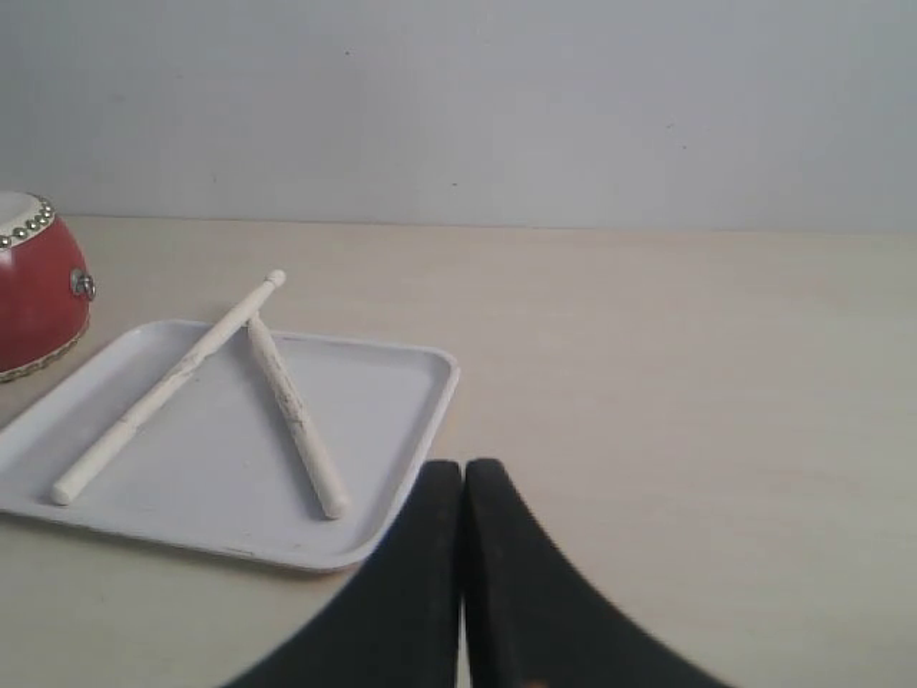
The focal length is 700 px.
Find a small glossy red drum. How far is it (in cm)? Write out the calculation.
Pixel: (46, 283)
Opposite edges: (47, 201), (47, 364)
Size in pixels = 364 − 201 = 163 px
Actual size ≈ 11.2 cm
Depth = focal length × actual size ÷ size in pixels = 700 × 11.2 ÷ 163 = 48.1 cm
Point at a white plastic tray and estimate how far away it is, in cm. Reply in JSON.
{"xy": [211, 479], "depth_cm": 39.9}
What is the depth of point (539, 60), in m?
0.59
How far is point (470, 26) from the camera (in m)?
0.58
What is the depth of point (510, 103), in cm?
61.7
